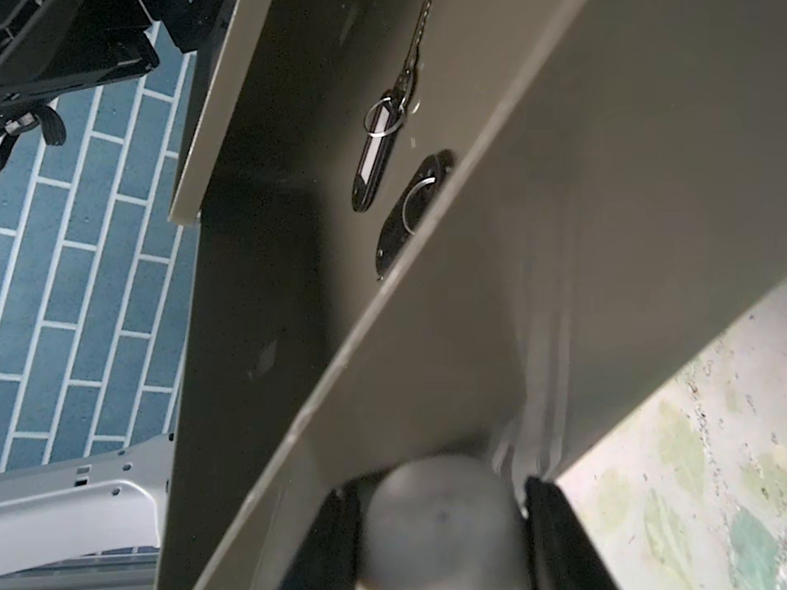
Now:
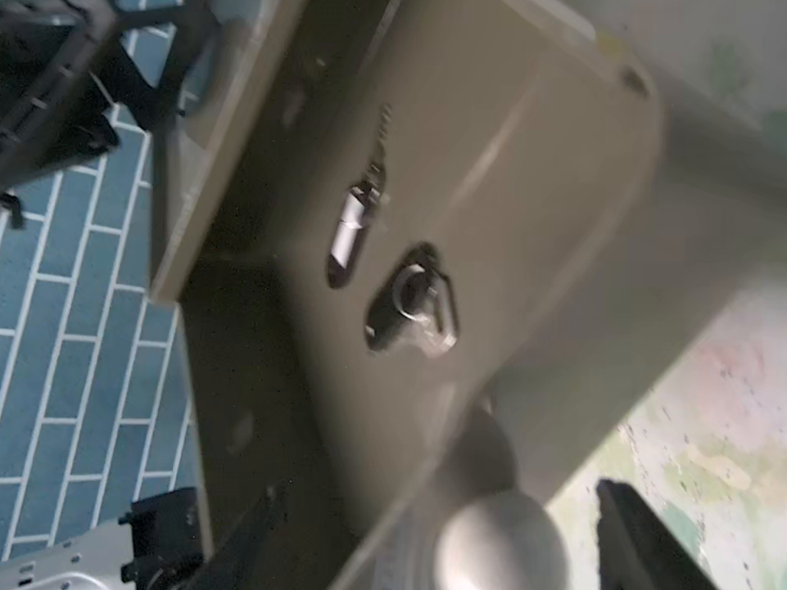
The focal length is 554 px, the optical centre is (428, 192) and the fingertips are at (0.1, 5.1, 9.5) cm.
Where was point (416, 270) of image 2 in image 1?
[428, 181]
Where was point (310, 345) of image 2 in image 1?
[331, 277]
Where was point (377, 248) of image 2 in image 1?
[400, 163]
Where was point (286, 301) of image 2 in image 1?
[319, 231]
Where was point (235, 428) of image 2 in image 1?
[261, 351]
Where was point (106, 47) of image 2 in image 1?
out of view
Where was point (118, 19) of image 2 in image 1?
out of view
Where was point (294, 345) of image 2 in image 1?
[314, 281]
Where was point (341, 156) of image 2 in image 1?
[380, 66]
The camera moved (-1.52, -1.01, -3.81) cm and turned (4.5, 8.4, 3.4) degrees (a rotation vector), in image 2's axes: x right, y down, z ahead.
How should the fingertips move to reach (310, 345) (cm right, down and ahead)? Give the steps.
Match in image 1: (331, 277)
Lens distortion: small
Corrected for the turn = (331, 277) rotated by (-4.5, -8.4, -3.4) degrees = (249, 335)
Shift in x = 249 − 310 = -61 px
Pixels from centre = 249 − 428 = -179 px
Depth = (focal length × move right − pixels from centre × move ahead) ÷ shift = (554 × (-1.52) − (-179) × (-3.81)) ÷ (-61) = (-842.08 − 681.99) ÷ (-61) = -1524.07 ÷ (-61) = 25.0 cm
Right of the camera ≈ -5.3 cm
Down from the camera ≈ 6.4 cm
Offset = (right, down, depth) − fingertips = (-5.3, 6.4, 25.0) − (0.1, 5.1, 9.5) = (-5.4, 1.3, 15.5) cm
Would the fingertips close on that exact spot? no
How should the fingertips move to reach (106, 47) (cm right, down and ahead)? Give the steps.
Match in image 1: out of view, so can't triangulate
Depth by eye ≈ 22.3 cm
Right of the camera ≈ -13.0 cm
Down from the camera ≈ -5.5 cm
Offset = (right, down, depth) − fingertips = (-13.0, -5.5, 22.3) − (0.1, 5.1, 9.5) = (-13.1, -10.6, 12.8) cm
Would the fingertips close on that exact spot? no
